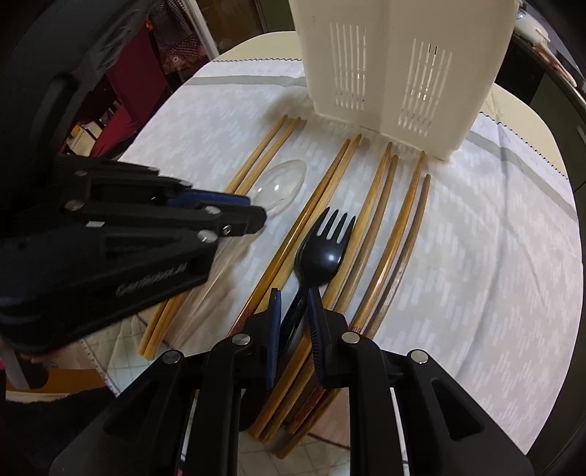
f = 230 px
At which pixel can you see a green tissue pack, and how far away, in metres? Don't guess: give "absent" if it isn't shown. absent
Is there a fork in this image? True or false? true
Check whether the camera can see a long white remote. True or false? false
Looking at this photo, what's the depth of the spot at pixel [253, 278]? 0.148 metres
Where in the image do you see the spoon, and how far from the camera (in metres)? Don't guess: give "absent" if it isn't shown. [282, 183], 0.167 metres
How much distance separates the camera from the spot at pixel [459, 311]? 0.114 metres
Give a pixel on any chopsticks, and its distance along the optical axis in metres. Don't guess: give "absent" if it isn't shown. [382, 204], 0.146 metres
